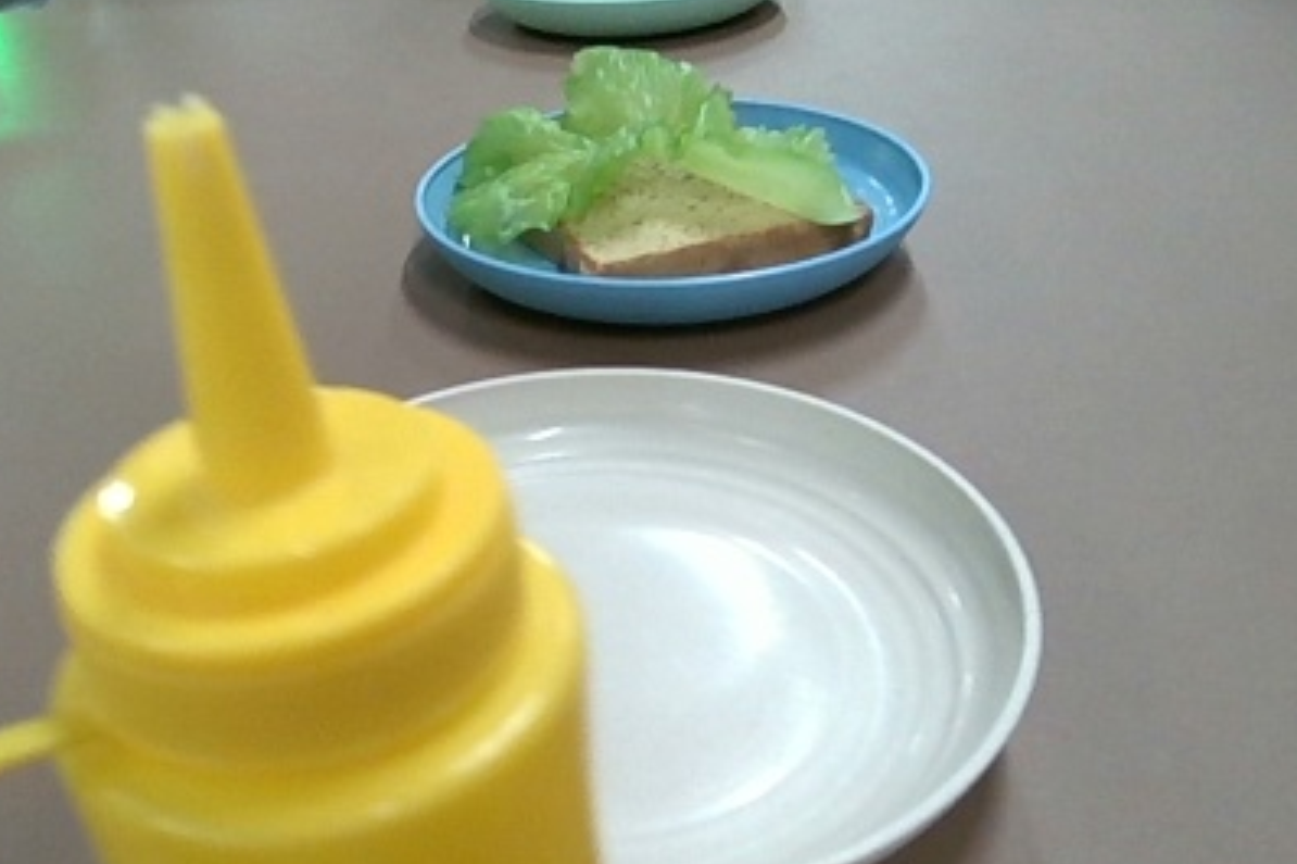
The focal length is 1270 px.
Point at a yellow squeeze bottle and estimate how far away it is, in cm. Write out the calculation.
Location: (324, 764)
Opposite edges: (63, 769), (581, 714)
Apparent span = sqrt((581 - 63)^2 + (769 - 714)^2) = 521 px
Real span ≈ 4.3 cm
Distance from the camera = focal length * real span / apparent span = 1270 * 4.3 / 521 = 10.5 cm
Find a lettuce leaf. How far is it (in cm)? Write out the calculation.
Location: (532, 171)
Opposite edges: (468, 154), (816, 127)
Apparent span = sqrt((816 - 468)^2 + (154 - 127)^2) = 349 px
Real span ≈ 13.8 cm
Distance from the camera = focal length * real span / apparent span = 1270 * 13.8 / 349 = 50.2 cm
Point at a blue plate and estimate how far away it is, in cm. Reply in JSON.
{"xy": [888, 177], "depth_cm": 49.5}
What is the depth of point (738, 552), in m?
0.34
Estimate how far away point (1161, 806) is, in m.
0.26
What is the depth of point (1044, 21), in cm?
70.0
